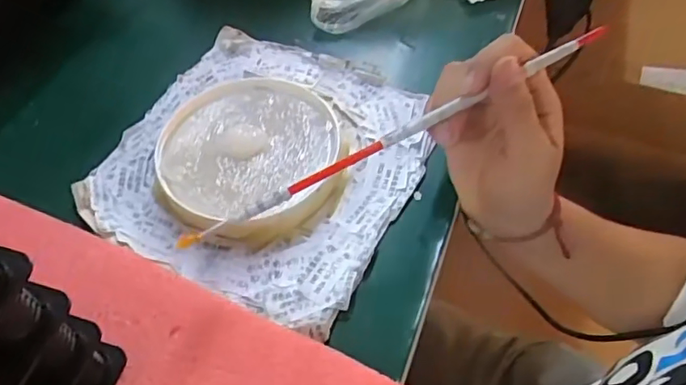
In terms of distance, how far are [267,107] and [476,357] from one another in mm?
358

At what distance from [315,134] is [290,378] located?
0.161 metres

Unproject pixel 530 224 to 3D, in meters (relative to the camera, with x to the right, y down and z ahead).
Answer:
(0.111, 0.019, 0.338)

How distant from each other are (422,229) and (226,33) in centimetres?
22.5

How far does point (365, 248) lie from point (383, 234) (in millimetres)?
16

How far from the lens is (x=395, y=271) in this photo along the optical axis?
1.109ft

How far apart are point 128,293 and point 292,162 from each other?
0.126 m

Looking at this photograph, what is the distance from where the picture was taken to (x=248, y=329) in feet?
1.012

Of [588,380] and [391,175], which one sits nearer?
[391,175]

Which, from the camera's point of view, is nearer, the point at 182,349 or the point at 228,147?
the point at 182,349

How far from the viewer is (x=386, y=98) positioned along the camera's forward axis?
0.409 m

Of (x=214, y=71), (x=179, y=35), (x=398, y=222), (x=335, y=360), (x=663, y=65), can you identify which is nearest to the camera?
(x=335, y=360)

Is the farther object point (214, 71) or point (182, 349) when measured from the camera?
point (214, 71)

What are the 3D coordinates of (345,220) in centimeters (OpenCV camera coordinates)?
(0.2, 1.7, 35.5)

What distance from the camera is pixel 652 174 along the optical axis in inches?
36.11

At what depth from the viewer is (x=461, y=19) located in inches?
18.55

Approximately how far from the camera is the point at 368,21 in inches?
18.06

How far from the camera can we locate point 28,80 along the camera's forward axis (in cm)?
46.4

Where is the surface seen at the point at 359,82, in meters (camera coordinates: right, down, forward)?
(0.012, -0.081, 0.420)

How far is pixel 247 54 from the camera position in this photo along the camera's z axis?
0.444m

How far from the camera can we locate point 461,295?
2.121 ft

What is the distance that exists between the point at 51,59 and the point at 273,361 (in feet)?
1.096

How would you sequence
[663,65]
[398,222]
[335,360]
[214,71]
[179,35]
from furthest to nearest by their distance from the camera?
1. [663,65]
2. [179,35]
3. [214,71]
4. [398,222]
5. [335,360]
